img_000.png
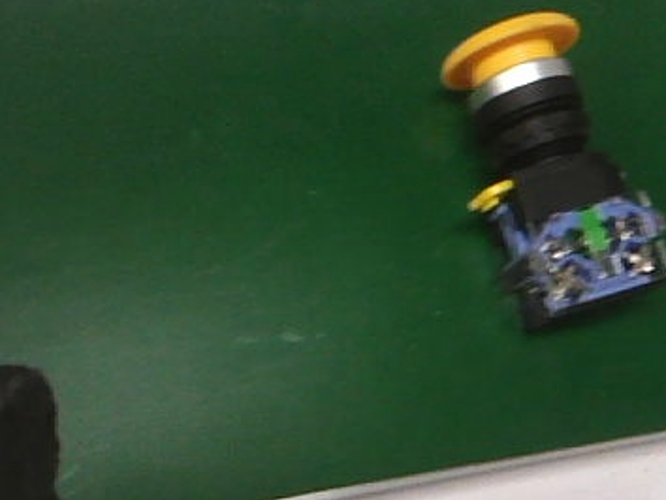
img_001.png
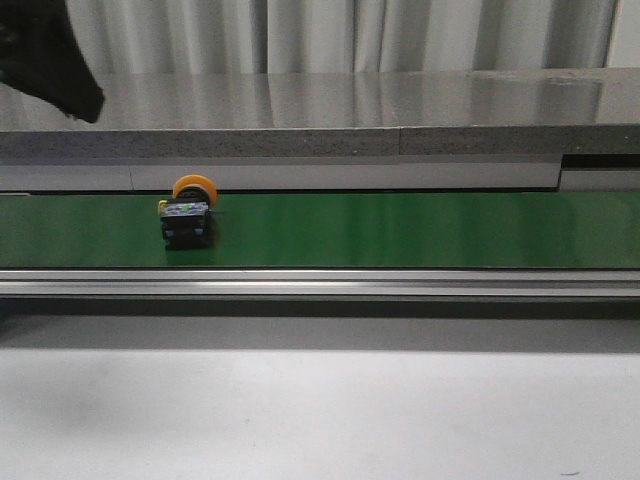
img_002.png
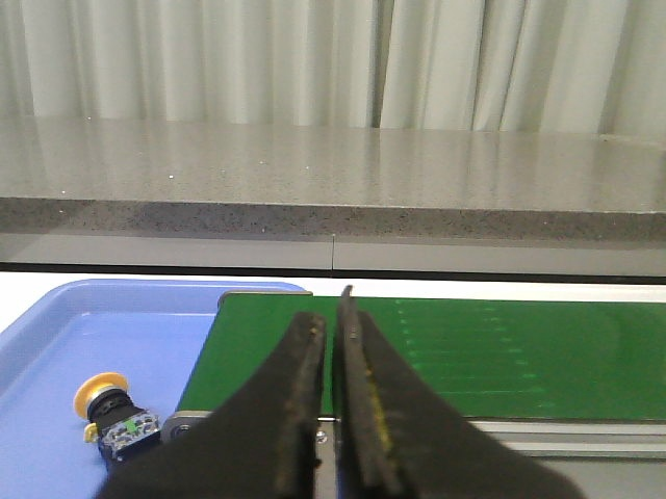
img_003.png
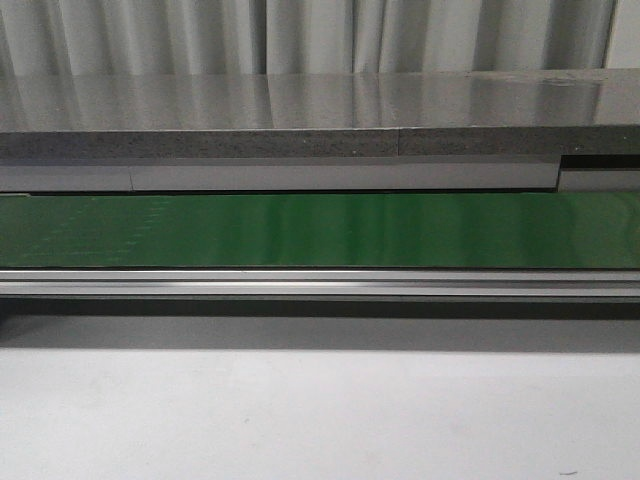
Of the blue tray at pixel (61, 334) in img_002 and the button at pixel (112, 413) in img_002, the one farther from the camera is the blue tray.
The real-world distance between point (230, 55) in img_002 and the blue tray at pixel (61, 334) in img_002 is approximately 66 centimetres.
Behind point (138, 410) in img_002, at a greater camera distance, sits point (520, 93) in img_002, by 64 centimetres.
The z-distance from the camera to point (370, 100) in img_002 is 99 centimetres.
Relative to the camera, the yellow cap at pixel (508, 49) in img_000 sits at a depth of 26 centimetres.
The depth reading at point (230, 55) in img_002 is 97 centimetres.
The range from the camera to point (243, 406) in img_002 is 7 centimetres.
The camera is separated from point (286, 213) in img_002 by 58 centimetres.
